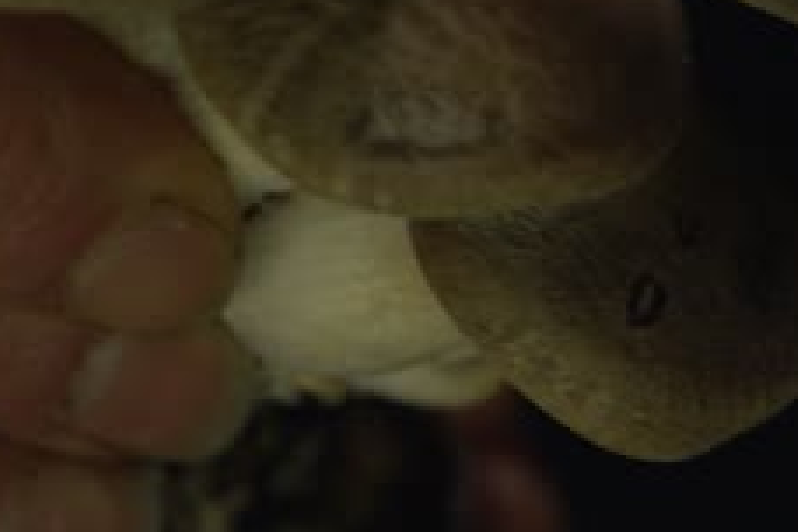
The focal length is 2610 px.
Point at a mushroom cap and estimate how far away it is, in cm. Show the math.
Location: (456, 50)
Edges: (187, 61), (684, 36)
Span in the image = √((684 - 187)² + (61 - 36)²) = 498 px
True span ≈ 2.7 cm
Distance from the camera = focal length × true span / span in the image = 2610 × 2.7 / 498 = 14.2 cm
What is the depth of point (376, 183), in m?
0.143
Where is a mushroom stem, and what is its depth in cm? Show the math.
Location: (320, 271)
Edges: (103, 15), (432, 404)
Span in the image = √((432 - 103)² + (404 - 15)²) = 509 px
True span ≈ 3.5 cm
Distance from the camera = focal length × true span / span in the image = 2610 × 3.5 / 509 = 17.9 cm
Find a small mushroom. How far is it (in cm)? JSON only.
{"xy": [652, 302], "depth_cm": 16.1}
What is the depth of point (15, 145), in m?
0.155
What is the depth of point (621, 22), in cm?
14.3
